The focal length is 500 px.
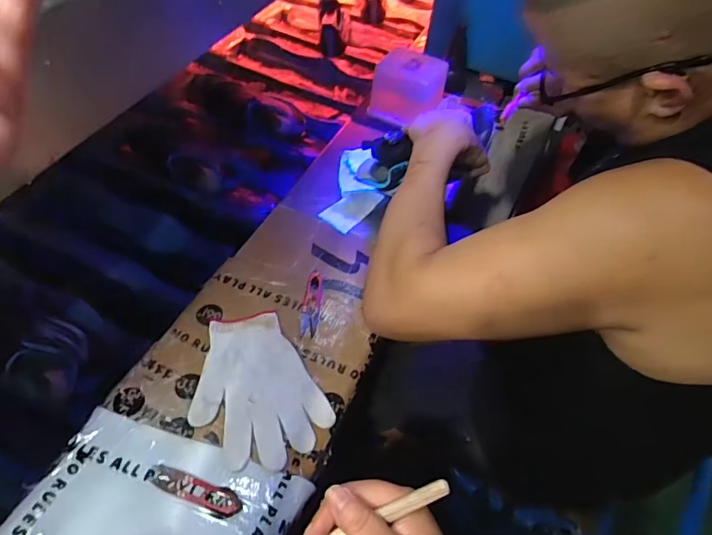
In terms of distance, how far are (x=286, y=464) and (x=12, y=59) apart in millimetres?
467

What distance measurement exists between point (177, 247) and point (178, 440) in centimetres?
29.5

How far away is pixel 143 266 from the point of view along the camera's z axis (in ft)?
2.385

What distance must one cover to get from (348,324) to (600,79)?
0.398 metres

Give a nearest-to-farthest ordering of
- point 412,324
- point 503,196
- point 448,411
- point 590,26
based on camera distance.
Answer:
point 590,26 → point 412,324 → point 448,411 → point 503,196

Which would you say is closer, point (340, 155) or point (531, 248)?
point (531, 248)

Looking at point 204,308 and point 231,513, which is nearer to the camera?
point 231,513

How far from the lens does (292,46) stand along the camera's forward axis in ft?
4.444

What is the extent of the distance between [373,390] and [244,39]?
0.875m

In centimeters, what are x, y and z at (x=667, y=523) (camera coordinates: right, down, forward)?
(43.6, 35.9, 70.2)

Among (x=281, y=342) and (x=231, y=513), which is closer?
(x=231, y=513)

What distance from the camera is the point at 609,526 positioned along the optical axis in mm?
735

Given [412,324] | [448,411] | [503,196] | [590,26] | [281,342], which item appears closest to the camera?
[590,26]

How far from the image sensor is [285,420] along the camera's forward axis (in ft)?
1.892

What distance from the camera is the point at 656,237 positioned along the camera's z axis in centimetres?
44.7

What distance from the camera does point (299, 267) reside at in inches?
28.45

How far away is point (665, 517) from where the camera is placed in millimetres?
698

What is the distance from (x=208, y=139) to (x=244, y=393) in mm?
695

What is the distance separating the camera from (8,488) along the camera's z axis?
1.867ft

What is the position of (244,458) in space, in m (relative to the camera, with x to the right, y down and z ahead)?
(-0.122, 0.209, 0.548)

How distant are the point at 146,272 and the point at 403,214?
0.403 meters

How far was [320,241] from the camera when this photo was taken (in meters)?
0.770

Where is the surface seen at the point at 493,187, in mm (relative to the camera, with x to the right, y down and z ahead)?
(351, -203, 1277)
